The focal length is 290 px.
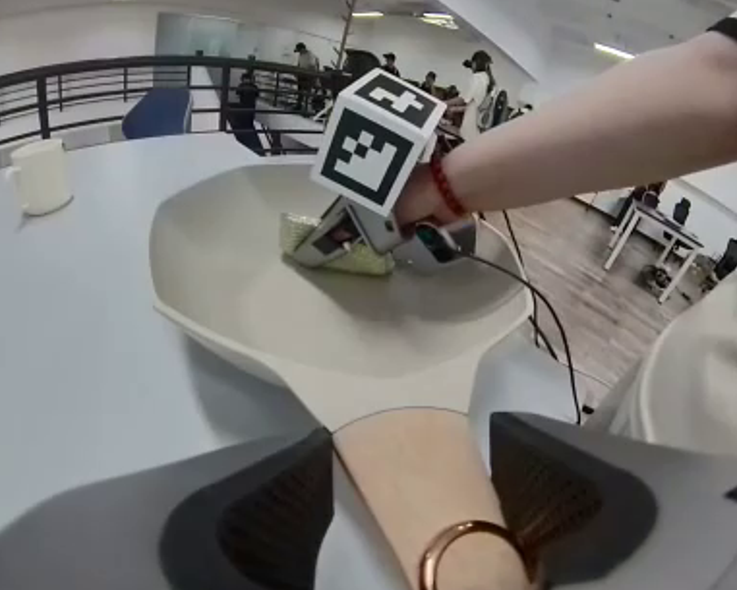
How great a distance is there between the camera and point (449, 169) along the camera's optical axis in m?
0.20

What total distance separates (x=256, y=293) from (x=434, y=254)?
0.17 metres

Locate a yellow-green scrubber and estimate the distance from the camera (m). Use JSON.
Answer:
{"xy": [300, 238], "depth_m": 0.292}

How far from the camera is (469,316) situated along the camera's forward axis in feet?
0.82

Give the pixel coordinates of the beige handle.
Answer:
(414, 511)

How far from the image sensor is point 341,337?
25.5 cm

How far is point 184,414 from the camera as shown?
0.595 feet

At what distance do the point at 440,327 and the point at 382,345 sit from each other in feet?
0.18

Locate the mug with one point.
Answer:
(39, 177)

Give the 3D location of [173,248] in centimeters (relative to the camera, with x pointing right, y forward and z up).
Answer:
(-15.1, 20.4, 3.4)

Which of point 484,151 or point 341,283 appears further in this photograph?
point 341,283

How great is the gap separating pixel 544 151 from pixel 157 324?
337 mm

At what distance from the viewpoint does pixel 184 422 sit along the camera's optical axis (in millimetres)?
177

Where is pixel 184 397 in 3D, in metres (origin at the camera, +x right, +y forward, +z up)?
(-0.133, 0.191, -0.074)

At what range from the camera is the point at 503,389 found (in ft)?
0.81

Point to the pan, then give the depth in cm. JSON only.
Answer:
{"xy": [250, 316], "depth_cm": 25.5}

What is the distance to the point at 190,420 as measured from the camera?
17.9 cm

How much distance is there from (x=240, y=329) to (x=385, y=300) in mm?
141

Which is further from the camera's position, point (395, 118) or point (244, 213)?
point (244, 213)

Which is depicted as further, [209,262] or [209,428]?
[209,262]

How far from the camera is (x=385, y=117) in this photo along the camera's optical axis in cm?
15.7
